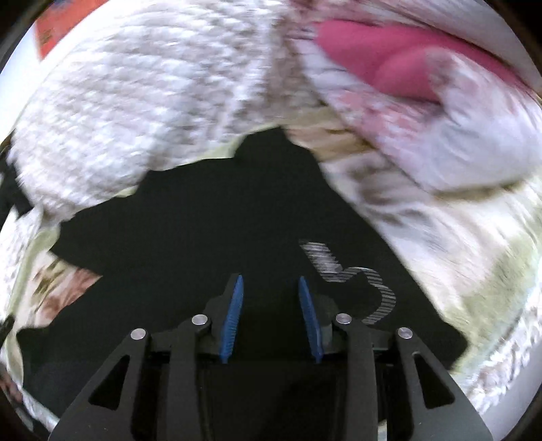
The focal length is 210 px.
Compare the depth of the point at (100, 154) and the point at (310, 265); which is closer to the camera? The nearer one is the point at (310, 265).
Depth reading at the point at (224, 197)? Roughly 23.1 cm from the viewpoint.
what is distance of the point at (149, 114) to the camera The depth is 33.9 cm.
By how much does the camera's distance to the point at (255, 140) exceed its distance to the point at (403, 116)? by 8.8 cm
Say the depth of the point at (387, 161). Approximately 23.0 cm.
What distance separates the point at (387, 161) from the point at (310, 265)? They're about 18.7 cm apart.
